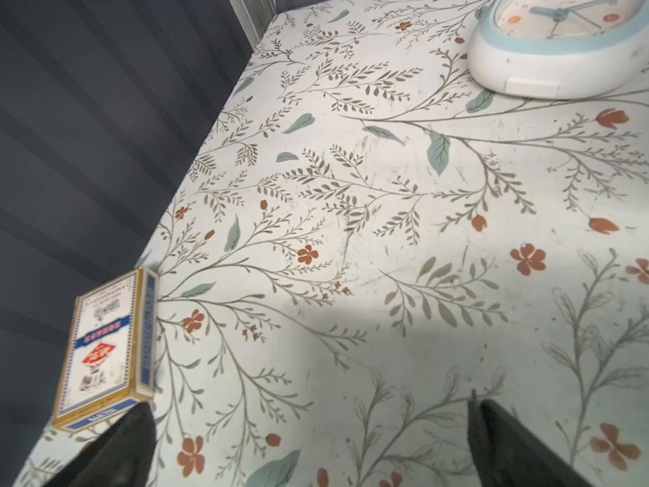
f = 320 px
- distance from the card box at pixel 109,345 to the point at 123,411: 41 mm
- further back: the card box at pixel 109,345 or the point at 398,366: the card box at pixel 109,345
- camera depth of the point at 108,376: 203 mm
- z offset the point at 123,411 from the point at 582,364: 57 mm
